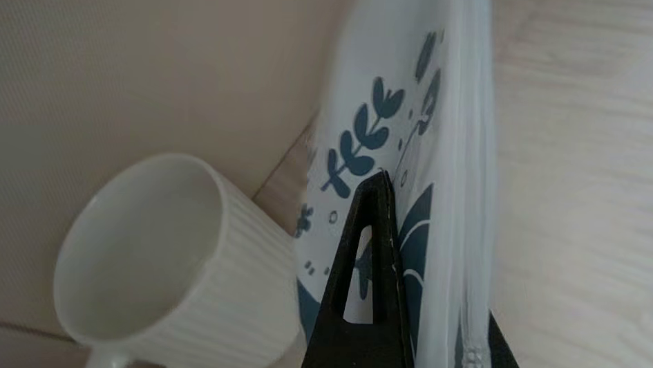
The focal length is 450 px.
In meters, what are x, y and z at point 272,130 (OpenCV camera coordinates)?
(-0.037, -0.037, 0.316)

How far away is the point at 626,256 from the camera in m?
0.212

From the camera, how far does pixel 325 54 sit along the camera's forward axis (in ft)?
1.068

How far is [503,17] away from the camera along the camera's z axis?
317 millimetres

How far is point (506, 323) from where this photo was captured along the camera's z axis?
21.9 centimetres

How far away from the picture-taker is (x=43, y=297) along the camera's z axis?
23.3 centimetres

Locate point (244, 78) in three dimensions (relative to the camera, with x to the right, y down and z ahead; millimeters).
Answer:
(-50, -65, 283)

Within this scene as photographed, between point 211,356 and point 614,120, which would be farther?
point 614,120

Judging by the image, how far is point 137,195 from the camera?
22.6 cm

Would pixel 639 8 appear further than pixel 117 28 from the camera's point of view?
Yes

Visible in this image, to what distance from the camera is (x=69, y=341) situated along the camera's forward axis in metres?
0.250

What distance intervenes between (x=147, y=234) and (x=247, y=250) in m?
0.064

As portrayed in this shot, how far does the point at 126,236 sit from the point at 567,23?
0.300 meters

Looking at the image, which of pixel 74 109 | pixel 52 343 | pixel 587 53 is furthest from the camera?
pixel 587 53

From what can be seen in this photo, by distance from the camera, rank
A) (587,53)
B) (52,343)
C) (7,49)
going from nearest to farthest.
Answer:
(7,49) < (52,343) < (587,53)

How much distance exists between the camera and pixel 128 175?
0.223 meters

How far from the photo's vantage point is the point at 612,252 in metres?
0.215

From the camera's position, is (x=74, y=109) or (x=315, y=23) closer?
(x=74, y=109)

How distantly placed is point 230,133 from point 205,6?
7.7 cm

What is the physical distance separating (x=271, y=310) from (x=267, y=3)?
7.06 inches

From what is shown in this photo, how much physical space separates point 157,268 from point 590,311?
21.8cm

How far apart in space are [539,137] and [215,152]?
7.84 inches

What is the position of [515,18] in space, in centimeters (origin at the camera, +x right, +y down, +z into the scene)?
(13.4, -11.7, 31.3)
